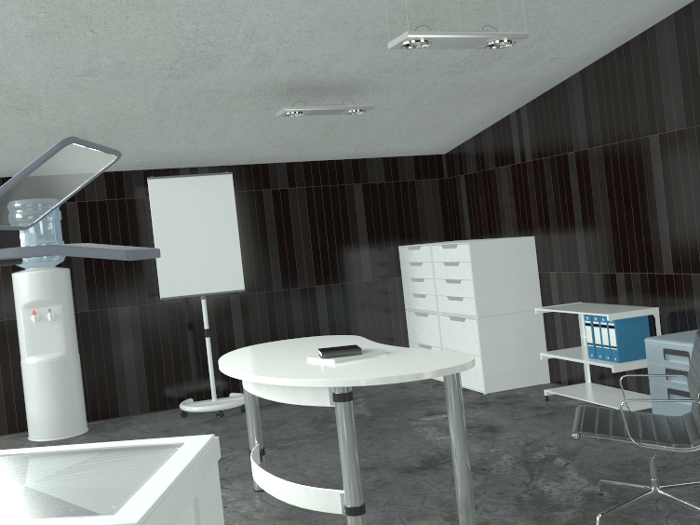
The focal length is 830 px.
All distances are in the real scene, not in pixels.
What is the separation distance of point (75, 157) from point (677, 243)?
4.50m

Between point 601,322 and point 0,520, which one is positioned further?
point 601,322

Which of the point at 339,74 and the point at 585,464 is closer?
the point at 585,464

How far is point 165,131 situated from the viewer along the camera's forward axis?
5787 millimetres

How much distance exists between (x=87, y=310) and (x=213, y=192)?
4.53 feet

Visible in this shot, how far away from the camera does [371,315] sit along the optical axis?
24.4 ft

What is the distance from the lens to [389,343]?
24.6 feet

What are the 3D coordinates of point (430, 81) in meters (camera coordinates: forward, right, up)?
(5.54, 0.54, 1.22)

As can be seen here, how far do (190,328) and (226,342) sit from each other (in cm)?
33

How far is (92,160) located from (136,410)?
563cm

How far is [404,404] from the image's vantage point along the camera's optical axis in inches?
246

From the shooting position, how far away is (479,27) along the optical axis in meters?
4.72

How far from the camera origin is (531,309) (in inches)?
256

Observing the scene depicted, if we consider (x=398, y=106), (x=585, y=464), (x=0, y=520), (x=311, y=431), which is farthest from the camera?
(x=398, y=106)

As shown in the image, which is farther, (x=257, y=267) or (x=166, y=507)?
(x=257, y=267)

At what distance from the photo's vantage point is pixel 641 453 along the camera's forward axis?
4.47m

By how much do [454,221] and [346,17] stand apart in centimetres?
365

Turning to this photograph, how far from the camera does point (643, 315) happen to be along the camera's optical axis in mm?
5266

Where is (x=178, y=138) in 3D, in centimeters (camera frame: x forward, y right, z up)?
(599, -126, 91)

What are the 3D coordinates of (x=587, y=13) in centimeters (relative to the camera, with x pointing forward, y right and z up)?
(475, 137, 144)

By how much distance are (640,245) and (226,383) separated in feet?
11.5

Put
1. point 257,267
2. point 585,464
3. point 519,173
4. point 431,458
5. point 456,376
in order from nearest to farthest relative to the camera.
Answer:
point 456,376
point 585,464
point 431,458
point 519,173
point 257,267

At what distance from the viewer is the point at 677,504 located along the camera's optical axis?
12.1 ft
